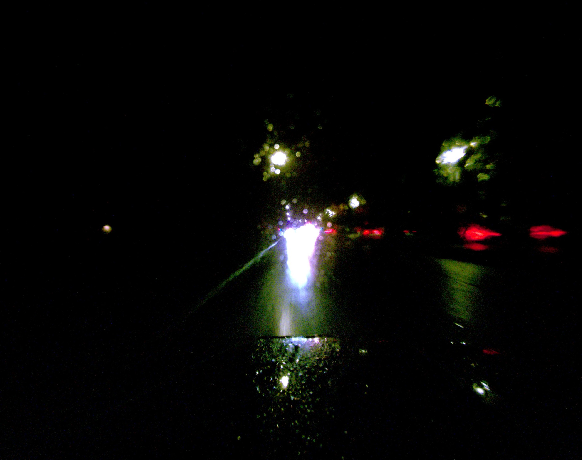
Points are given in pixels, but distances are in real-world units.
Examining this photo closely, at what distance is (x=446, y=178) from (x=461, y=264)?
39.3 meters

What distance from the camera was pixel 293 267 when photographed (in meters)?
9.11

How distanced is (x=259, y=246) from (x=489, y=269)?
17370 millimetres

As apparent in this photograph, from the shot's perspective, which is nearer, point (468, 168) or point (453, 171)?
point (468, 168)

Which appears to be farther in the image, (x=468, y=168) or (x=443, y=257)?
(x=468, y=168)

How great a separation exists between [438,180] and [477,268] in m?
41.7

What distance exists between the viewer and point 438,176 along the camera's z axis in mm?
41061

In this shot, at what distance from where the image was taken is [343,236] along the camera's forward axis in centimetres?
3148

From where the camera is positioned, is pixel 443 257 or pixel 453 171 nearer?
pixel 443 257

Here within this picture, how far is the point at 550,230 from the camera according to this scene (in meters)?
6.47

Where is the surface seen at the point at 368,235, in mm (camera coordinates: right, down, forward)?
(12938, 903, 34446)

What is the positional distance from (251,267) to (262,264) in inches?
36.2

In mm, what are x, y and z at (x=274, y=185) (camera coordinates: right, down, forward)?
(-1775, -4747, 22262)

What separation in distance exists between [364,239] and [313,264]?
621 inches

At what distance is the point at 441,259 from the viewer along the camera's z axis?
373 inches

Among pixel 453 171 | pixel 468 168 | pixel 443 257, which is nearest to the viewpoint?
pixel 443 257

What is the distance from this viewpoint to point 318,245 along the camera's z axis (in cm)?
2092

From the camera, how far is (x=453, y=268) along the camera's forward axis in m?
7.76

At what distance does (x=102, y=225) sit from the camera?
32114 millimetres

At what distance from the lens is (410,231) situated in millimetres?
32672

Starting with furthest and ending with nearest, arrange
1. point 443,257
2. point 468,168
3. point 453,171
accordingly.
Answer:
point 453,171, point 468,168, point 443,257

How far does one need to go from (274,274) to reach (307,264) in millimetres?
2329

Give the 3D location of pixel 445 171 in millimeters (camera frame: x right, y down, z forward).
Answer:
(29260, -11030, 38919)
